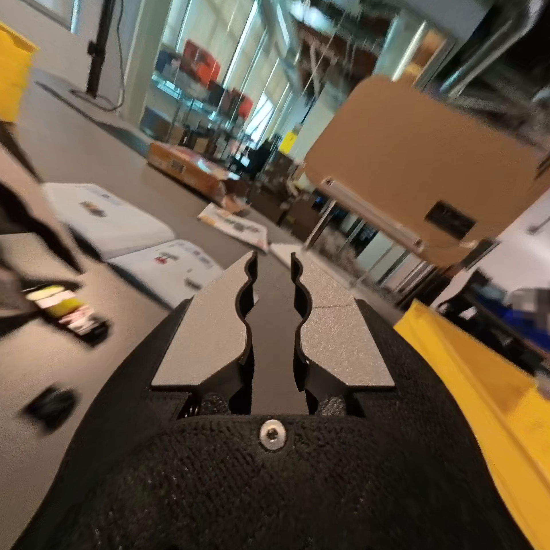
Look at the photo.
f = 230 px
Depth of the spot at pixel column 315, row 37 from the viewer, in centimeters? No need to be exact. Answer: 430
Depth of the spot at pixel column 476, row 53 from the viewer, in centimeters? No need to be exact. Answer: 216
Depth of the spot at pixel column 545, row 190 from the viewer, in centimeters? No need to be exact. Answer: 210
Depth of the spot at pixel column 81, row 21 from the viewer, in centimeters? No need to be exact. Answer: 232
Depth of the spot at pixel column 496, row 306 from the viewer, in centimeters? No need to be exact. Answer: 191
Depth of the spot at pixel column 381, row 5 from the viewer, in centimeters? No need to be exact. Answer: 259
